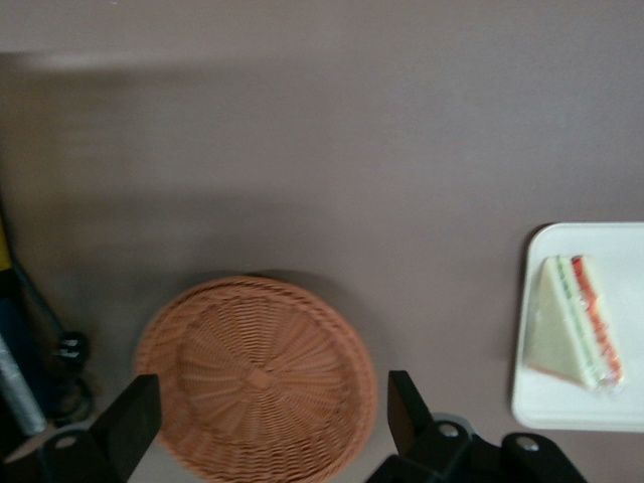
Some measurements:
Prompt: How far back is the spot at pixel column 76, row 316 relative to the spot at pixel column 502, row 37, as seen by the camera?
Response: The depth of the spot at pixel column 76, row 316 minus the depth of the spot at pixel column 502, row 37 comes out to 4 inches.

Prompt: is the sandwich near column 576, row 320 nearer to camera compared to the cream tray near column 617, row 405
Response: yes

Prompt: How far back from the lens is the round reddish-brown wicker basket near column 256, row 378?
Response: The round reddish-brown wicker basket near column 256, row 378 lies at roughly 20 inches from the camera.

